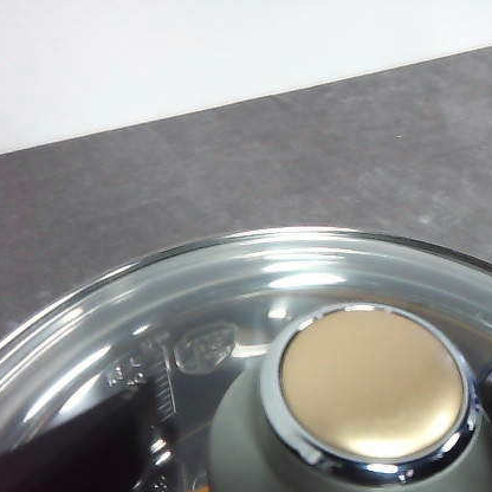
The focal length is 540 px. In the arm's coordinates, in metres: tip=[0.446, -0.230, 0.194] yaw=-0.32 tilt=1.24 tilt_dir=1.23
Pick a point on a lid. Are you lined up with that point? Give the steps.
Lid: at (191, 316)
Spot straight below the gripper: (326, 392)
Error right in the image: about -0.053 m
Error up in the image: about 0.073 m
Image right, in the arm's axes = (cos(yaw), sin(yaw)) = (cos(-0.32), sin(-0.32)) = (0.949, -0.315)
Image up, in the arm's axes = (-sin(yaw), cos(yaw)) = (0.315, 0.949)
Move = error right * image right + error up * image up = -0.053 * (0.949, -0.315) + 0.073 * (0.315, 0.949) = (-0.027, 0.086) m
New position = tip + move = (0.446, -0.230) + (-0.027, 0.086) = (0.419, -0.144) m
Length of the move = sqrt((-0.027)^2 + 0.086^2) = 0.090 m
Lined up (within 0.02 m)? 0.090 >= 0.02, so no
